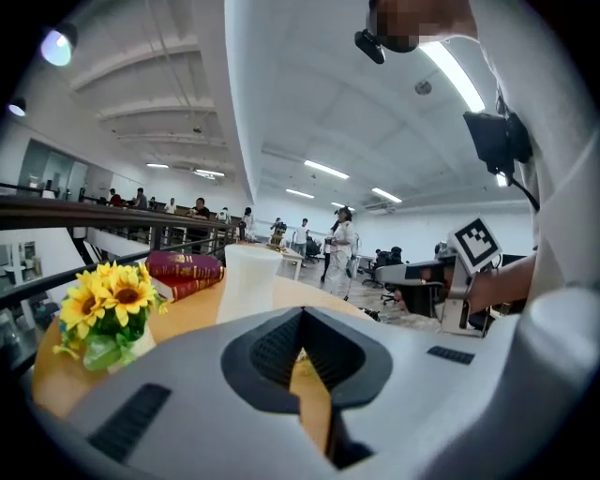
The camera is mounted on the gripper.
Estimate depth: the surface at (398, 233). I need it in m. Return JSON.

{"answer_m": 4.671}

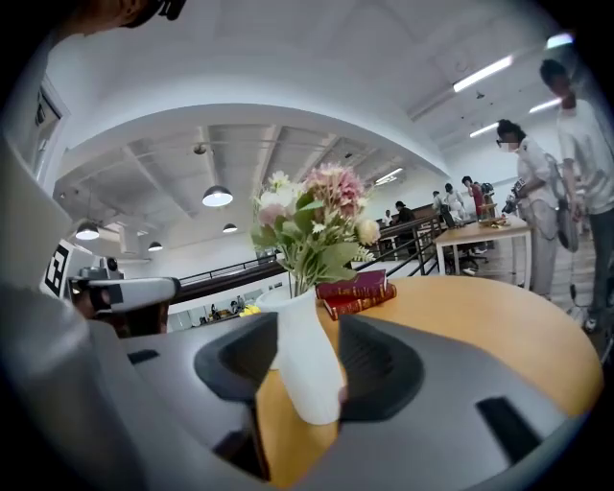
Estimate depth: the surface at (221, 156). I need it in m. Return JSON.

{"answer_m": 2.775}

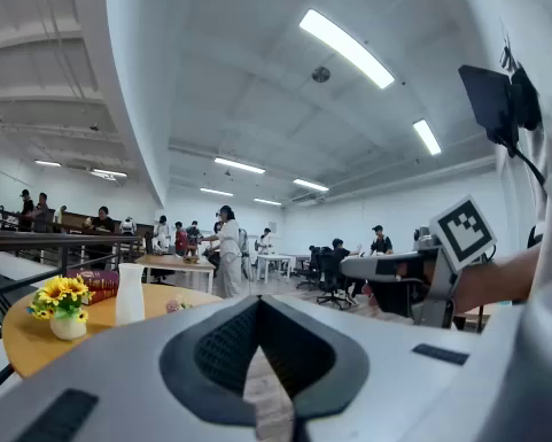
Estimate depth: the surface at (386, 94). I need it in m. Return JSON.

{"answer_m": 2.368}

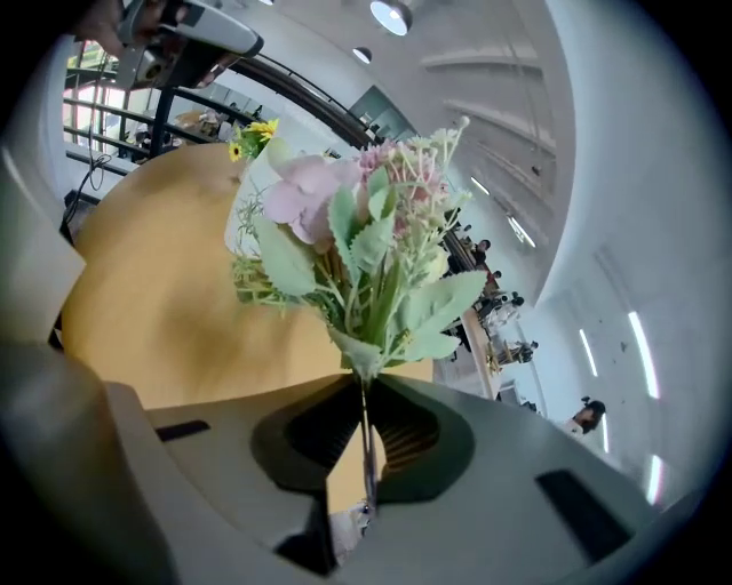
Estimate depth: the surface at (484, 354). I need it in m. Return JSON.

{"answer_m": 1.377}

